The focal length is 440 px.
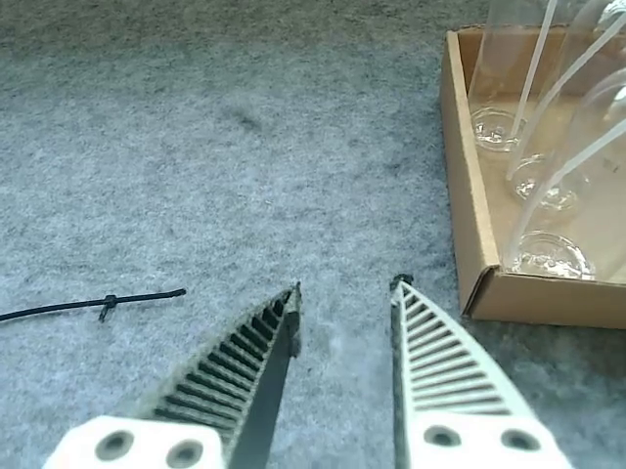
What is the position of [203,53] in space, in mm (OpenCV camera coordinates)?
(-76, -127, 311)

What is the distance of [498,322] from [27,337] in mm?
201

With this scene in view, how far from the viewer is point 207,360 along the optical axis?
0.320 feet

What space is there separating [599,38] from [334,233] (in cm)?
12.8

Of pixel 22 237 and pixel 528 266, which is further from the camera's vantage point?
pixel 22 237

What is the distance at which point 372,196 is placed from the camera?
226 millimetres

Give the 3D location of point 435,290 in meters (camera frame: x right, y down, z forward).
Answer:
(0.054, 0.025, 0.193)

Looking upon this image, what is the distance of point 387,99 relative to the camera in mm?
270

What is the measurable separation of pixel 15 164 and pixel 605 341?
31.2cm

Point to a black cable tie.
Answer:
[111, 301]

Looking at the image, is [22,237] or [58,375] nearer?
[58,375]

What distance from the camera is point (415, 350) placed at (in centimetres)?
9.9

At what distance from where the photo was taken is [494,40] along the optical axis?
201 mm

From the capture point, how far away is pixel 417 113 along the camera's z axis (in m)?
0.261

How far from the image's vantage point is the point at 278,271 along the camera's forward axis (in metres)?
0.204

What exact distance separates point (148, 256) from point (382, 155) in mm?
133

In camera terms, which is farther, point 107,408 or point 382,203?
point 382,203

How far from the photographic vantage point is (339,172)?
237 millimetres
